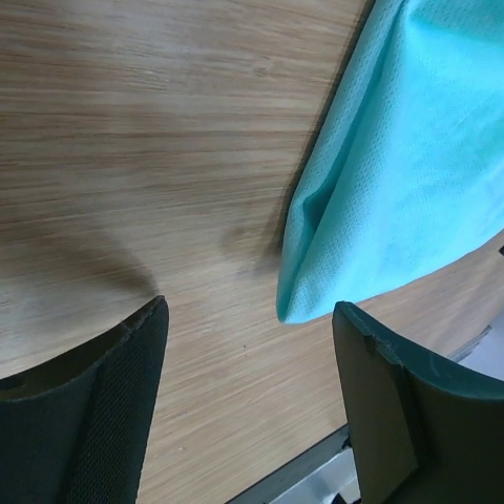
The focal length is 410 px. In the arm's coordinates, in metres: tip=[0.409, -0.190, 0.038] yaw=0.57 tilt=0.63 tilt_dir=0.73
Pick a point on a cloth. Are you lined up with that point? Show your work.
Cloth: pixel (465, 100)
Spot straight below the gripper: (218, 265)
Offset right in the image ~ 0.109 m
Offset up in the image ~ 0.046 m
Image right, in the arm's axes = (cos(yaw), sin(yaw)) = (cos(0.57), sin(0.57)) = (0.842, 0.540)
Image up, in the arm's axes = (-sin(yaw), cos(yaw)) = (-0.540, 0.842)
Move = offset right * image right + offset up * image up = 0.109 * (0.842, 0.540) + 0.046 * (-0.540, 0.842) = (0.067, 0.098) m
Goal = tip + move = (0.409, -0.190) + (0.067, 0.098) = (0.476, -0.092) m
Length of the move = sqrt(0.067**2 + 0.098**2) = 0.119 m
Lined up (within 0.02 m)? 0.119 >= 0.02, so no
